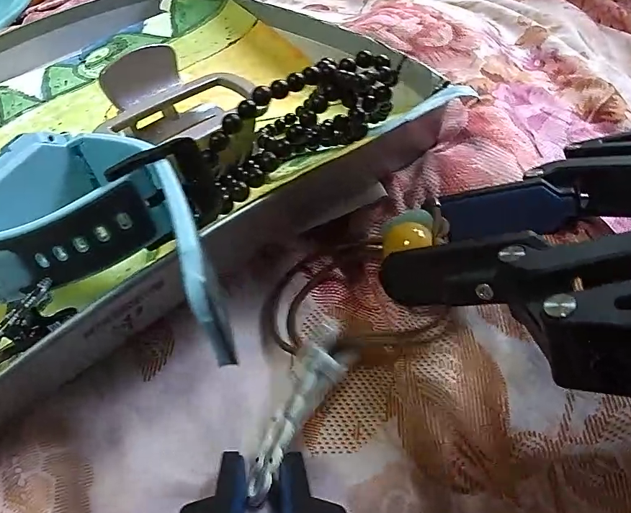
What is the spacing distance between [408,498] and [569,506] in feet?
0.142

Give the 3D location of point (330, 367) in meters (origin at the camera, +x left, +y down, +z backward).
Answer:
(-0.005, 0.033, -0.130)

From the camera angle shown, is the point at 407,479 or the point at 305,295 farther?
the point at 305,295

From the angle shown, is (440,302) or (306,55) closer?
(440,302)

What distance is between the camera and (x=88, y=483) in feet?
0.309

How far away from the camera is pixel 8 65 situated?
223 mm

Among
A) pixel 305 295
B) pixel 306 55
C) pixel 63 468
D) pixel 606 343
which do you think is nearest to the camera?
pixel 606 343

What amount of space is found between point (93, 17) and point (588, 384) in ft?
1.097

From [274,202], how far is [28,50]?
0.244m

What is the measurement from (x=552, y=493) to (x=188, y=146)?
0.378 feet

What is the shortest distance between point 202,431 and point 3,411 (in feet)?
0.180

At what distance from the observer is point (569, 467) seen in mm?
85

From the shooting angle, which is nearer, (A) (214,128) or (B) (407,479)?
(B) (407,479)

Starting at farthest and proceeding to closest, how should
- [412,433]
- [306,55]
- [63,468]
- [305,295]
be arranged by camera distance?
1. [306,55]
2. [305,295]
3. [412,433]
4. [63,468]

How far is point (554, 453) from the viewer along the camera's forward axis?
0.091 metres

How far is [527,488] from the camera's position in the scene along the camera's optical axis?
0.287 ft

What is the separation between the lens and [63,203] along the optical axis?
0.393ft

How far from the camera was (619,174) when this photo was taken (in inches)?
4.61

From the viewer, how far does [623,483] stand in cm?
7.6

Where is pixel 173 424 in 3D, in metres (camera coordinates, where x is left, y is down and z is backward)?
(0.039, 0.045, -0.111)

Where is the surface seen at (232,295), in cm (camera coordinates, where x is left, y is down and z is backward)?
(2.7, 1.2, -14.3)

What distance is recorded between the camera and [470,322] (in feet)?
0.431
